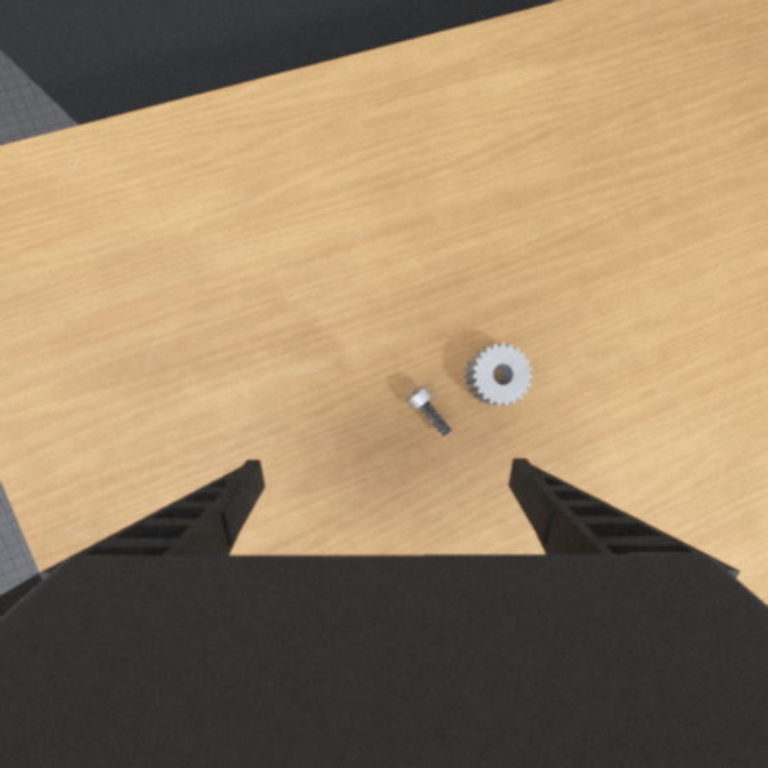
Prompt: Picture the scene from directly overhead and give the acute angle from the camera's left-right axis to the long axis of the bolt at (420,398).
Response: 51°.

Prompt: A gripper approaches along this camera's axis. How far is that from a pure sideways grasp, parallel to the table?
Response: 84°.

